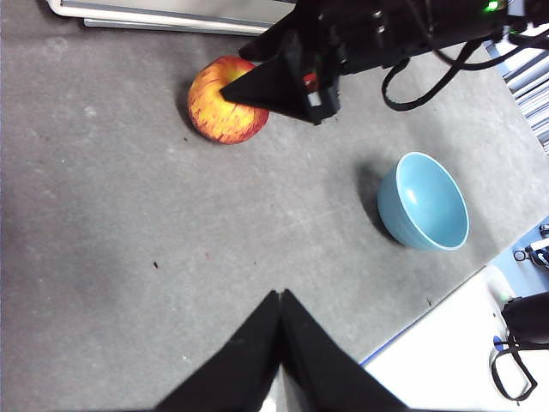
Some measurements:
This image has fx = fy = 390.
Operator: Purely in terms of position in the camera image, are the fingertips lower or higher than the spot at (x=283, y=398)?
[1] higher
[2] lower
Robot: 1
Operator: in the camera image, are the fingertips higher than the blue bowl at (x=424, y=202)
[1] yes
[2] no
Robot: 2
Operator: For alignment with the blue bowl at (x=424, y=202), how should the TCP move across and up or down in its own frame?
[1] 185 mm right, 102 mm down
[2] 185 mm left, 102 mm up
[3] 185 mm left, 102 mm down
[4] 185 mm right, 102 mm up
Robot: 1
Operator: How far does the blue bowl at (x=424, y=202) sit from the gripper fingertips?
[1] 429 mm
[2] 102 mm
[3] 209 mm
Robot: 1
